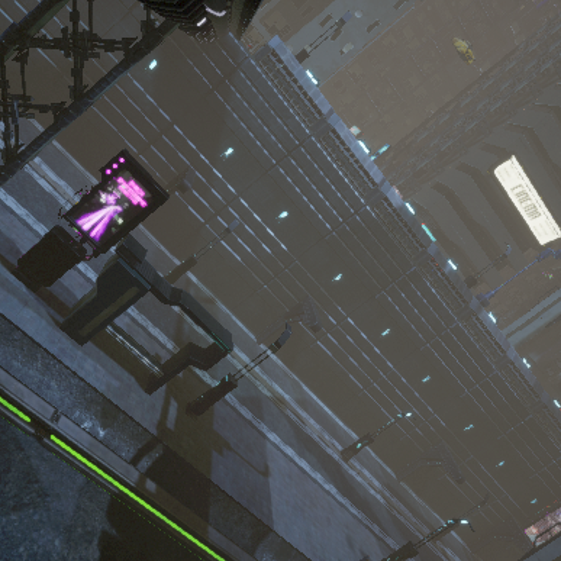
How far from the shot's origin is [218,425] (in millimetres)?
22411

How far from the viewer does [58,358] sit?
1635 cm

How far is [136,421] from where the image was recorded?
1784 cm

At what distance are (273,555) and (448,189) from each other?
115ft

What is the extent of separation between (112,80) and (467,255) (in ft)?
134

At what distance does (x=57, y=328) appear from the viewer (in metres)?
17.2

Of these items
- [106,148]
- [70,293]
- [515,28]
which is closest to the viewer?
[70,293]

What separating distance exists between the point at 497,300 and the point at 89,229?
57.5 metres

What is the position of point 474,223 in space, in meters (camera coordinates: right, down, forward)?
(19.61, -5.93, 46.31)

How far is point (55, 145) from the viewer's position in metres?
26.2

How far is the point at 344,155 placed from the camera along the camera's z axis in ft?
96.9

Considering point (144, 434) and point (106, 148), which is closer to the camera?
point (144, 434)

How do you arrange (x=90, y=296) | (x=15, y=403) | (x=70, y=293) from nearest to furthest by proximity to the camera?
(x=15, y=403), (x=90, y=296), (x=70, y=293)

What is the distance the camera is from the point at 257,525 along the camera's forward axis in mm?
20677

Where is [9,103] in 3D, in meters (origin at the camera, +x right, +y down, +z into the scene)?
(-8.29, -5.45, 13.61)

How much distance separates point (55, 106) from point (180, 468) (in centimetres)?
1378

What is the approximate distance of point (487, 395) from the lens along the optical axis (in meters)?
38.9

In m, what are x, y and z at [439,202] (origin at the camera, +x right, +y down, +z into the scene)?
(15.19, -7.64, 43.40)

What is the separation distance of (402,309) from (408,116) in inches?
1682

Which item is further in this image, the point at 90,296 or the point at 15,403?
the point at 90,296

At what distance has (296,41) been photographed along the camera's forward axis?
1500 inches

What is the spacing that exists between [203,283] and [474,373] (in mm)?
22349

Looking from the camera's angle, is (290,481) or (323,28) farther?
(323,28)
